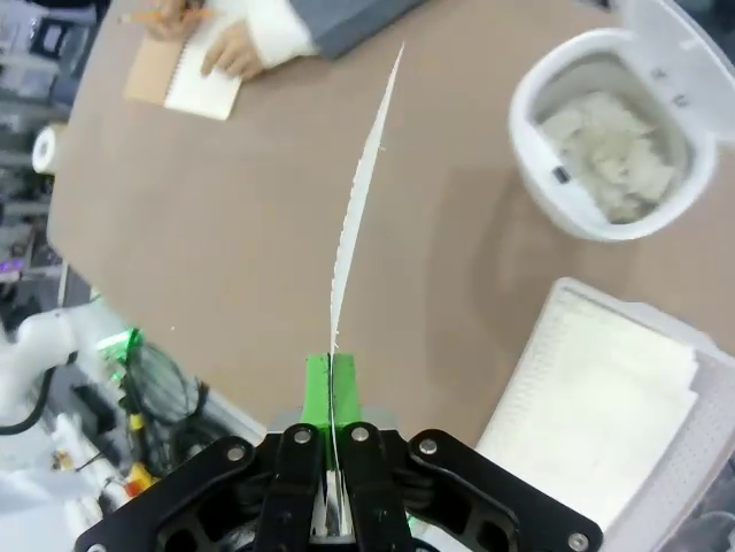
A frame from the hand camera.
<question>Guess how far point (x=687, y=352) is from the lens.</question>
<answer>12.3 in.</answer>
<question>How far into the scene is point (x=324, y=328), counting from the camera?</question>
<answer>18.2 in.</answer>
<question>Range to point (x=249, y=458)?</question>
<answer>3.7 in.</answer>
